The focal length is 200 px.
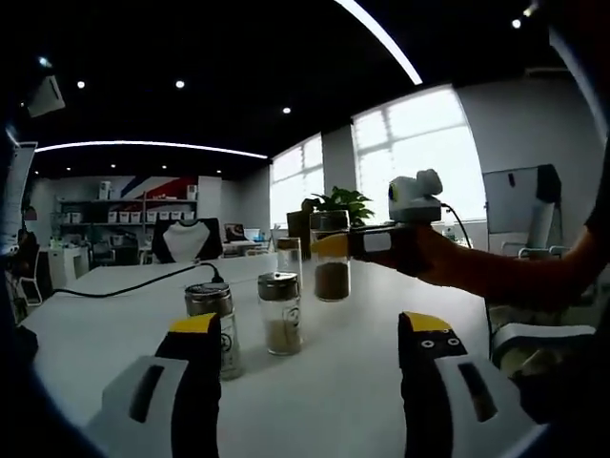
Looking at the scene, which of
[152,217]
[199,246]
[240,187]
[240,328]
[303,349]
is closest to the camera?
[303,349]

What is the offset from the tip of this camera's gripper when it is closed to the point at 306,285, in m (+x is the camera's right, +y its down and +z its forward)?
(-0.010, 0.092, 0.358)

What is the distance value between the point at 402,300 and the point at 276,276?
245 millimetres

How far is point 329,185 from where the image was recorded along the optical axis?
3.13 metres

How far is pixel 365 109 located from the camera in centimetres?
253.5

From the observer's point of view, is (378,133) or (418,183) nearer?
(418,183)

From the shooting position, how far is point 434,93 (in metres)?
1.80

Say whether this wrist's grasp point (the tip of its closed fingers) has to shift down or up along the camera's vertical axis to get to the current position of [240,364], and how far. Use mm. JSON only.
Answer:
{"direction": "down", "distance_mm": 74}

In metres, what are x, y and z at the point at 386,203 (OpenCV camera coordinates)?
(0.982, -0.319, 2.485)

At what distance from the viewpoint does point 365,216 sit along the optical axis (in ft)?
3.32

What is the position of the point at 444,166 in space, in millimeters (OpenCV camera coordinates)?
(1546, -715, 1876)

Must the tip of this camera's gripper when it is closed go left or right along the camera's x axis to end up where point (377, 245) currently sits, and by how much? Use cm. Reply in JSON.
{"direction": "right", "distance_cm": 7.7}

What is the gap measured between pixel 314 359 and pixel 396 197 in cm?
21.9

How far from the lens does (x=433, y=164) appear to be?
6.504ft

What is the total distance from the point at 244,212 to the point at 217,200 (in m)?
0.81

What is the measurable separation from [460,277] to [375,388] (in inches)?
6.96

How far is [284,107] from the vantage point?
2409 millimetres

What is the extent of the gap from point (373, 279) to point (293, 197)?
3498mm

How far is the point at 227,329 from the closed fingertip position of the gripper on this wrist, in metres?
0.08

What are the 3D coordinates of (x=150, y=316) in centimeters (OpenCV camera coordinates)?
(-27.4, 14.9, 23.2)

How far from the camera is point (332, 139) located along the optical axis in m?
3.07

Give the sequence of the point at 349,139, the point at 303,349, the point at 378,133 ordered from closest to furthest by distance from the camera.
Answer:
1. the point at 303,349
2. the point at 378,133
3. the point at 349,139

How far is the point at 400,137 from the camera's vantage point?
226.0 centimetres

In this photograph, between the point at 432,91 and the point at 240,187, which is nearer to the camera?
the point at 432,91

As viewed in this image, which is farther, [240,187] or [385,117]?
[240,187]

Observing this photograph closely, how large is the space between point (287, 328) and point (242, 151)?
4.07m

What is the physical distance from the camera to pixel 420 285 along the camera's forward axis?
38.4cm
